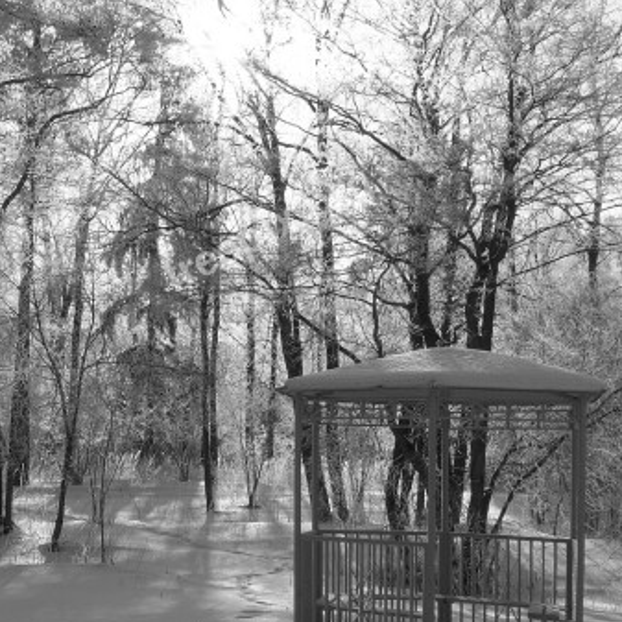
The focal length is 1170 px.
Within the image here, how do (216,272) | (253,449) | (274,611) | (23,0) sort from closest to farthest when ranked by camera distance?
(274,611) → (216,272) → (23,0) → (253,449)

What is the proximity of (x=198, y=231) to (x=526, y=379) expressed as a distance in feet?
32.3

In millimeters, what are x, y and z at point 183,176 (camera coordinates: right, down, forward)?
(-2112, -2235, 19387)

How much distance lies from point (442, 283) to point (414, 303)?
77 cm

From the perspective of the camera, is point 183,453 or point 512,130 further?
point 183,453

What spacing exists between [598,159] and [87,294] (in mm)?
13646

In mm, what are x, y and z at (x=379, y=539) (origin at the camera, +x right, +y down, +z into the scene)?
(577, 1934, 9940)

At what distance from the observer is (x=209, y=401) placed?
32.1 m

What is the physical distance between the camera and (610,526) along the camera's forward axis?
90.2ft

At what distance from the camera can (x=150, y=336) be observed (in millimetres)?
31320

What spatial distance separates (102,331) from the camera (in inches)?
931

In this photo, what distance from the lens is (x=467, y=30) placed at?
16147 mm

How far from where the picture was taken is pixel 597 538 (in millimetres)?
26574

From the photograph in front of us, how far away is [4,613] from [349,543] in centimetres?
369

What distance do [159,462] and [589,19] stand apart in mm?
23906

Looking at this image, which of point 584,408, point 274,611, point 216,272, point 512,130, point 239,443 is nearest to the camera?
point 584,408

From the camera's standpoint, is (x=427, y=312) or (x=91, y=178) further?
(x=91, y=178)

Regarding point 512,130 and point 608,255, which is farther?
point 608,255

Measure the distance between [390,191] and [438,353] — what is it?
6.71 m

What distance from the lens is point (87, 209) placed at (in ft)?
68.1

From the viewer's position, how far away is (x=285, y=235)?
58.7ft

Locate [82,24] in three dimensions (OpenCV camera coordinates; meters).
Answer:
(-4.43, -5.53, 22.55)

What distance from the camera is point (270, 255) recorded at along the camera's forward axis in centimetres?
1788
